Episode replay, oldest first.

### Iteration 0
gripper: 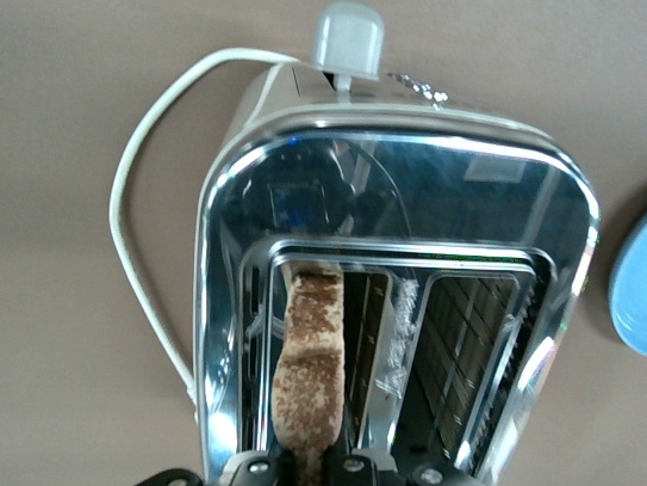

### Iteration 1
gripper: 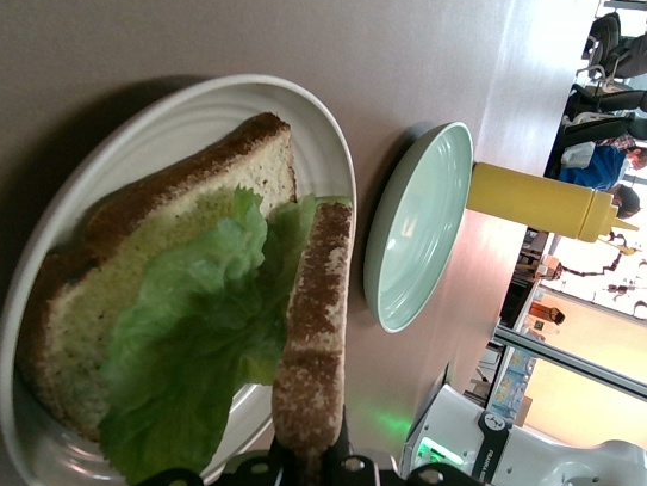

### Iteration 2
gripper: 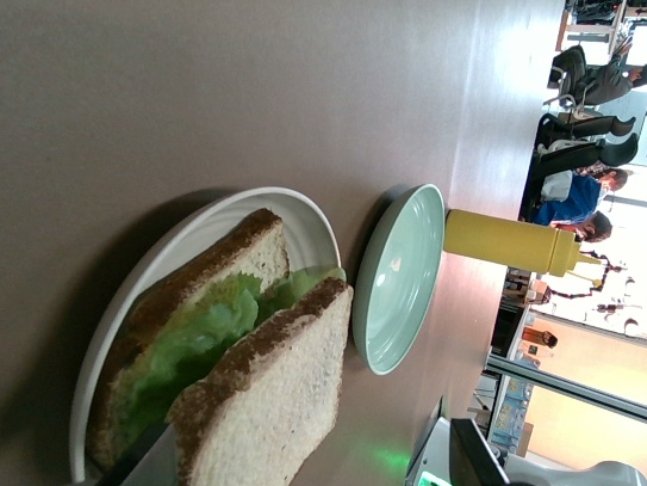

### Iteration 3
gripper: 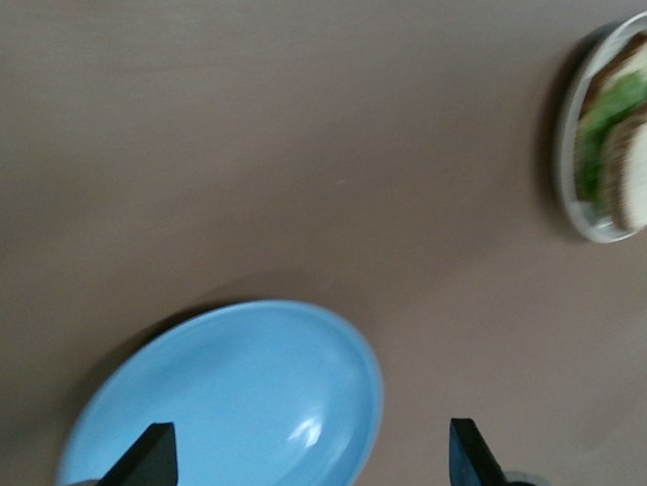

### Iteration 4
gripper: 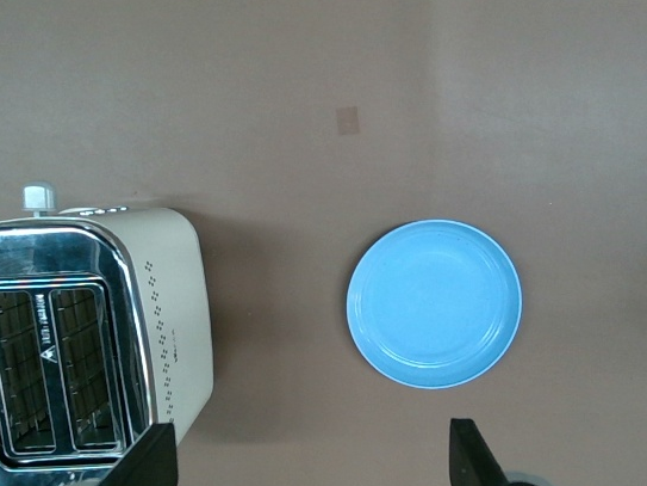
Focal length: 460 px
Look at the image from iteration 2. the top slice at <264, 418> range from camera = 21 cm
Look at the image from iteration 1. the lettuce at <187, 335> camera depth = 17 cm
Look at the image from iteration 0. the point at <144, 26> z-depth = 28 cm
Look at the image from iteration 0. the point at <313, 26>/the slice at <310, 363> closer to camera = the slice at <310, 363>
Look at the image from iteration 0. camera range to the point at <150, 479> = 11 cm
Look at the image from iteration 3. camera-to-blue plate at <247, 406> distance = 30 cm
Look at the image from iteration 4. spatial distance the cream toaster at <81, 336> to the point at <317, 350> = 26 cm
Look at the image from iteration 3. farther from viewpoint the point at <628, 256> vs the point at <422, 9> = the point at <628, 256>
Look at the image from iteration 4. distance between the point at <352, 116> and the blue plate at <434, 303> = 23 cm
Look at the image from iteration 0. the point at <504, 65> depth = 31 cm
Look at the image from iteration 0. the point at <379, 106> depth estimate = 15 cm
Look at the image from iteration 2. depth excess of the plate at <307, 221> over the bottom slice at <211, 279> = 7 cm
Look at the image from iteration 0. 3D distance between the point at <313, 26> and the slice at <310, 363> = 23 cm
